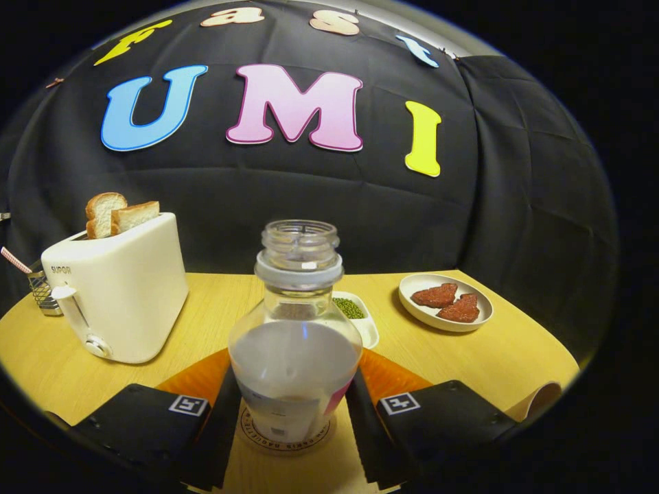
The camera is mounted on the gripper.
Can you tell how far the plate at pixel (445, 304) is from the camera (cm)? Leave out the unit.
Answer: 37.3
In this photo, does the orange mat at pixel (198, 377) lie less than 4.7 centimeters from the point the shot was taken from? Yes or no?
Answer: No
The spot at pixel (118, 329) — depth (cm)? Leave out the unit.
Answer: 12.8
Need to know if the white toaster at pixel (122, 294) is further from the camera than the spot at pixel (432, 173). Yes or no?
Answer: No
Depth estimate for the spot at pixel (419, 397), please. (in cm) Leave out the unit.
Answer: 6.5
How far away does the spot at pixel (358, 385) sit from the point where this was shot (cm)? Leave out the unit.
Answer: 8.8
